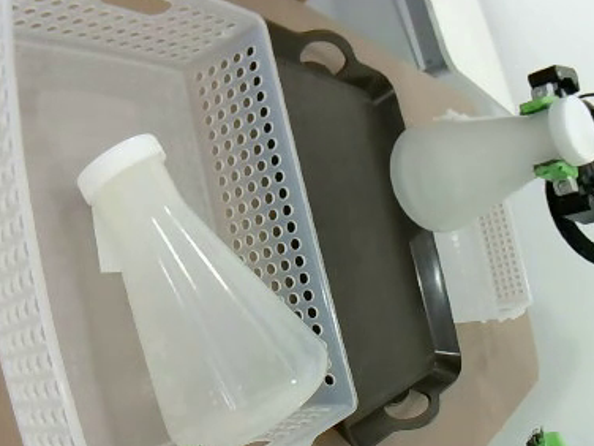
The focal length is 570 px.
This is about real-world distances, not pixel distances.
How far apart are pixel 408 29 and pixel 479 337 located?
27.16 inches

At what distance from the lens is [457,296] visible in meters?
0.718

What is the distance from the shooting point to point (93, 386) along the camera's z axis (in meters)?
0.301

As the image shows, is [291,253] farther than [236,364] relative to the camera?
Yes

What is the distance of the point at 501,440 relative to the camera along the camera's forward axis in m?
1.750

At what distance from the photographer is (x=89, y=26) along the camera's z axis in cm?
33.3

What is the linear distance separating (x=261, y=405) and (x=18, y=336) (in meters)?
0.124

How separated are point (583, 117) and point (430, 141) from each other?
132mm

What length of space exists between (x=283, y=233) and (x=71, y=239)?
0.145 m

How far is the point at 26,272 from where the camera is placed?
0.722 ft

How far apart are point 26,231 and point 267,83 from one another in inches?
8.87

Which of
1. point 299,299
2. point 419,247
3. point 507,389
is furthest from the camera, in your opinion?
point 507,389

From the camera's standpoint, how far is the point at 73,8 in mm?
309

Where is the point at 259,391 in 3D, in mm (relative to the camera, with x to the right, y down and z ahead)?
(-20, 84, 280)

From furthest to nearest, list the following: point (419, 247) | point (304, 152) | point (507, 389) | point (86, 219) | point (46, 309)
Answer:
point (507, 389)
point (419, 247)
point (304, 152)
point (86, 219)
point (46, 309)

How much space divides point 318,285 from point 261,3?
12.52 inches

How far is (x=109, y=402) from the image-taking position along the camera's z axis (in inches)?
12.01

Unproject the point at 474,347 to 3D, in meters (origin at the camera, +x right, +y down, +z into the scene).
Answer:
(0.262, 0.181, 0.803)

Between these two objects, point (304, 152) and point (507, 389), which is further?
point (507, 389)

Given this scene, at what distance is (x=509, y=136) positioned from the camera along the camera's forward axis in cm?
42.9

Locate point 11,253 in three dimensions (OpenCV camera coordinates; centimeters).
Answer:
(-12.5, 1.1, 23.0)

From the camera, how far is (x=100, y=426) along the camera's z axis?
296 mm

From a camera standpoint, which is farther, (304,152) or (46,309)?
(304,152)
